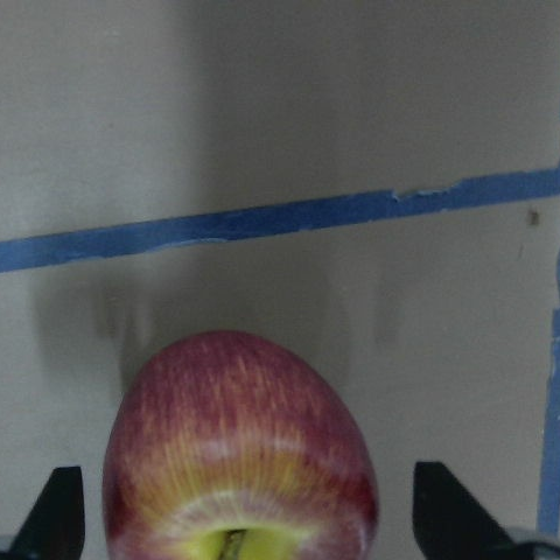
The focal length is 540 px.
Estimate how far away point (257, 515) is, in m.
0.129
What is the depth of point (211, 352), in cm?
15.8
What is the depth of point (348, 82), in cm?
16.7
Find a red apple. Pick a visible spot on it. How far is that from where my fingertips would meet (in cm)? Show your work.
Where the fingertips would meet: pixel (244, 476), depth ≈ 16.0 cm
Red apple: pixel (237, 454), depth ≈ 12.8 cm
Forward = object depth - fingertip depth = 12.8 - 16.0 = -3.2 cm
Right of the fingertips ≈ -0.4 cm
Down from the fingertips ≈ -1.7 cm
Total distance = sqrt(forward^2 + right^2 + down^2) = sqrt((-3.2)^2 + (-0.4)^2 + (-1.7)^2) = 3.6 cm
